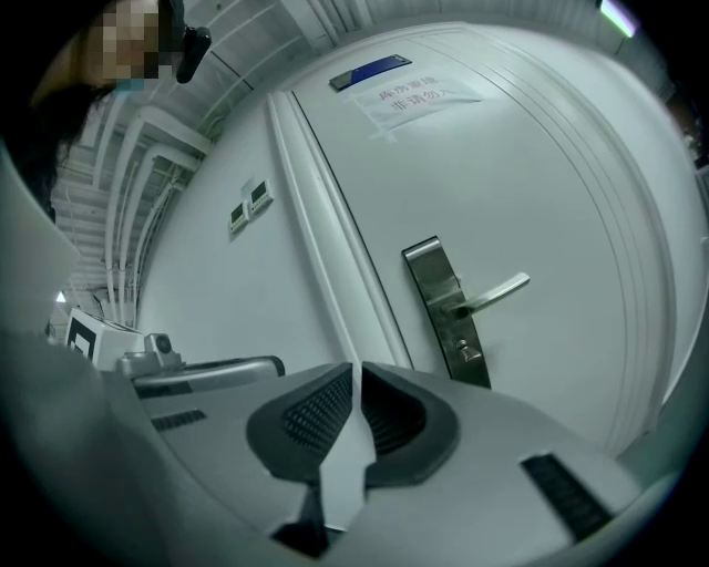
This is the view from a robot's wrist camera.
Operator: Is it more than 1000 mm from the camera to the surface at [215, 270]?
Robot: no
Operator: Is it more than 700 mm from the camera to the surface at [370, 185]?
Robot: no
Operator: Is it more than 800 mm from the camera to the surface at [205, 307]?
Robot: no
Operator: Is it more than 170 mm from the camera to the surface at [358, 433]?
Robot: yes
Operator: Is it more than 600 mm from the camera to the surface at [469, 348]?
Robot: no
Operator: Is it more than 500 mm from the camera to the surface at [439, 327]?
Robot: no
